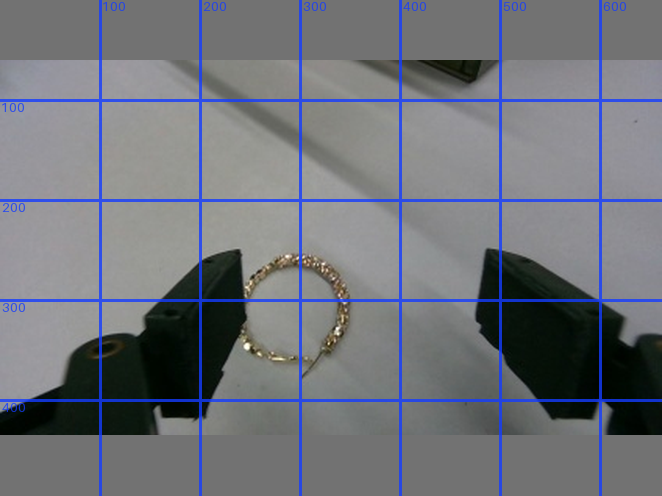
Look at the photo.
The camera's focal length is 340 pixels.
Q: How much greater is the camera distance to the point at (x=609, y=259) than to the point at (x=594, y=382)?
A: around 6.2 cm
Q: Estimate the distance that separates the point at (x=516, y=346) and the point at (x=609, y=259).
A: around 8.0 cm
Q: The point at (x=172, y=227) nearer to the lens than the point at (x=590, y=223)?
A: no
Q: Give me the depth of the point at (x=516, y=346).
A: around 8.0 cm
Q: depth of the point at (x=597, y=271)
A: around 12.5 cm
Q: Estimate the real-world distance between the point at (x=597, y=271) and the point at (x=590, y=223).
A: around 2.1 cm
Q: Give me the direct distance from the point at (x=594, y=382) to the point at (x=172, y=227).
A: around 15.8 cm
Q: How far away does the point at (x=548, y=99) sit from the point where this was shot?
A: around 16.8 cm
